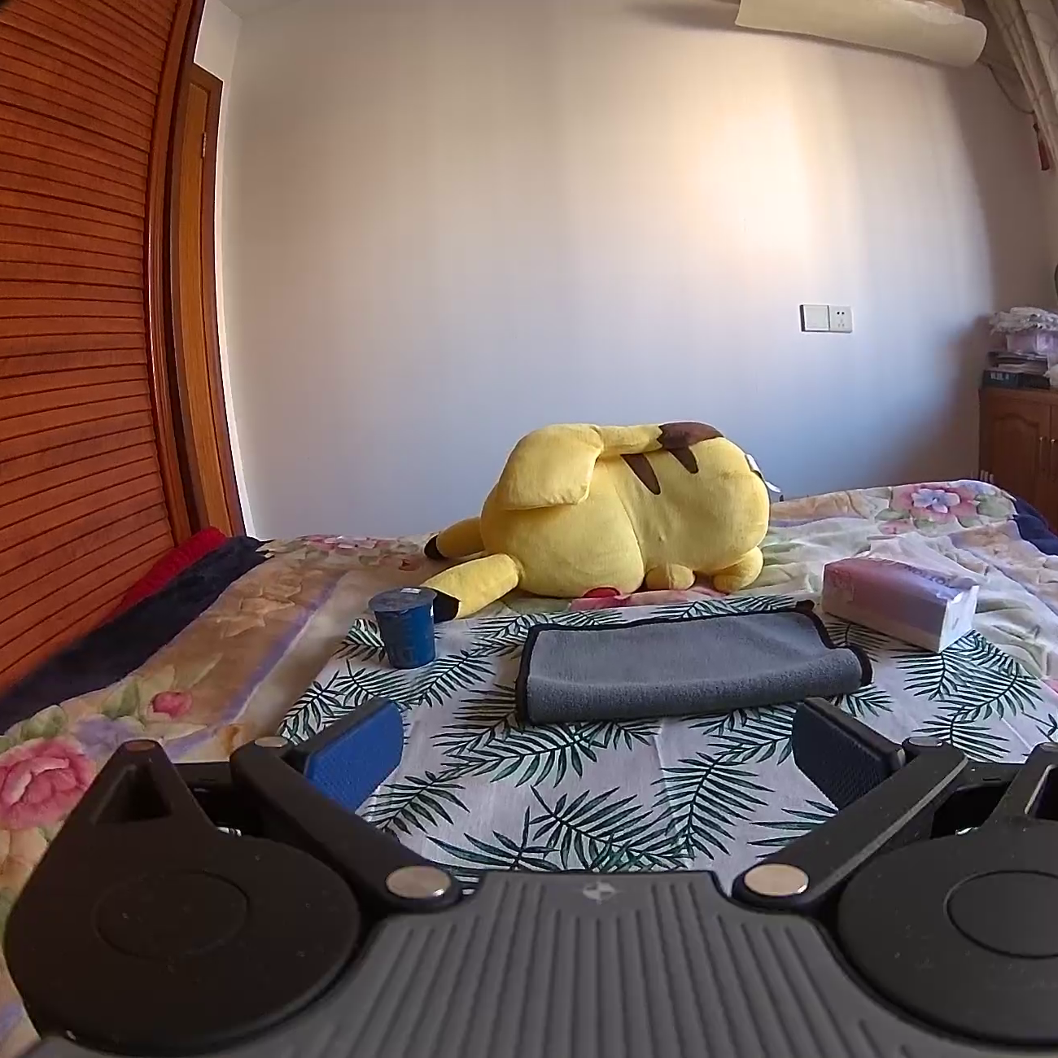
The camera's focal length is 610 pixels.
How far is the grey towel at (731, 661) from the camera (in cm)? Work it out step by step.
True size ≈ 29.0 cm
Endpoints: (516, 680), (860, 650)
Apparent size = √((860 - 516)² + (680 - 650)²) = 345 px
Depth = focal length · true size / apparent size = 610 · 29.0 / 345 = 51.3 cm
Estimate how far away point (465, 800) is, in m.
0.370
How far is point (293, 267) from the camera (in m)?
1.578
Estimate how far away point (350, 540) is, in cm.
103.8
